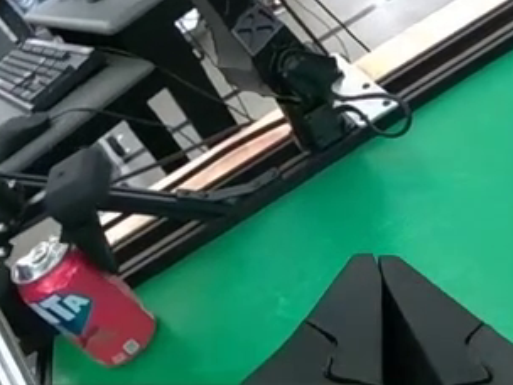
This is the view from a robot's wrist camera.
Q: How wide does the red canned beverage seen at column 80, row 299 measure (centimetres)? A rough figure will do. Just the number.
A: 6
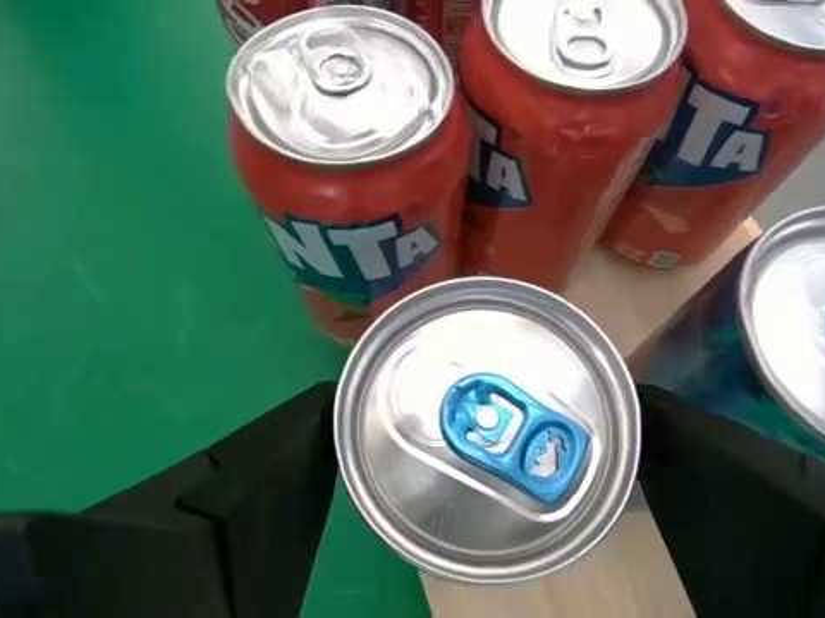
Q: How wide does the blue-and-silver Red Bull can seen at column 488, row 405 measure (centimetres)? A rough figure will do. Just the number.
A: 5
